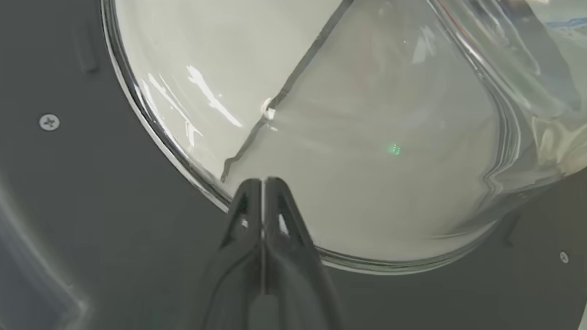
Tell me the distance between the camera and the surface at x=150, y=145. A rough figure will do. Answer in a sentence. The camera is 16 cm from the surface at x=150, y=145.
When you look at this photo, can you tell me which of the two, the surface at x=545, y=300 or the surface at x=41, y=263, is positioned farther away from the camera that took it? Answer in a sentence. The surface at x=545, y=300 is farther.
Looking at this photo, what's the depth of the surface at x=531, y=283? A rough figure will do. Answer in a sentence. That's 22 cm.
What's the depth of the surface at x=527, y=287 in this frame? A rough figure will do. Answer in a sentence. The depth is 22 cm.
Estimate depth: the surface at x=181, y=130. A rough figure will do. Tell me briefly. About 16 cm from the camera.
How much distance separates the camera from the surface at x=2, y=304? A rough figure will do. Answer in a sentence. The surface at x=2, y=304 sits about 14 cm away.
